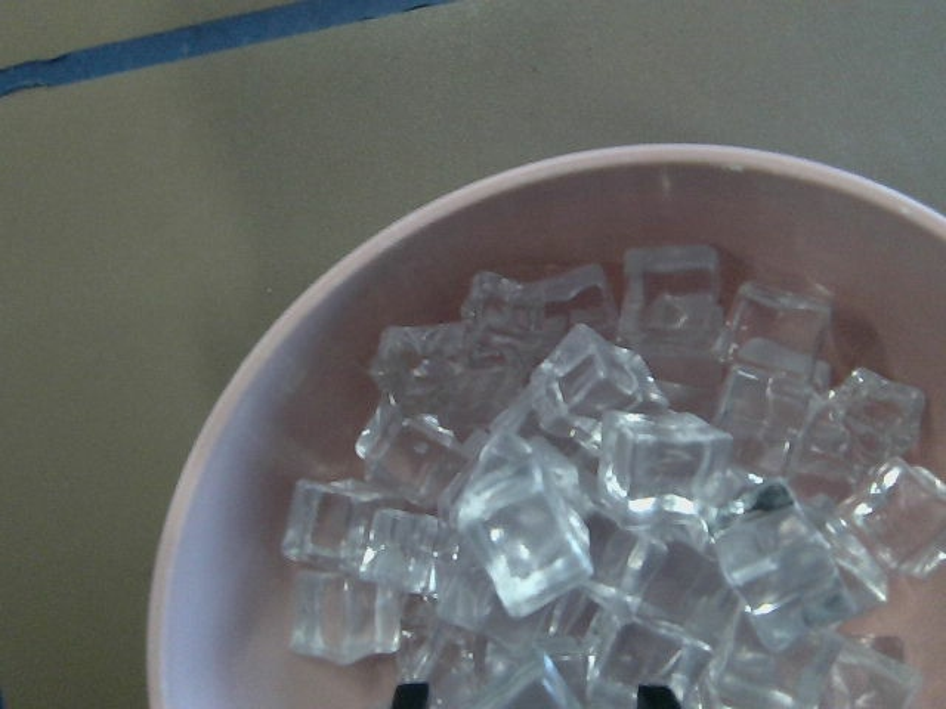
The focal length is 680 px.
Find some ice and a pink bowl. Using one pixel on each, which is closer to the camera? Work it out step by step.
Ice: pixel (346, 621), depth ≈ 18.3 cm
Pink bowl: pixel (816, 222), depth ≈ 13.8 cm
Comparison: 13.8 < 18.3
Closer: pink bowl
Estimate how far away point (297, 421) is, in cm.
16.1
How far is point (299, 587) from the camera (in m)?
0.183
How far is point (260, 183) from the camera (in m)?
0.228
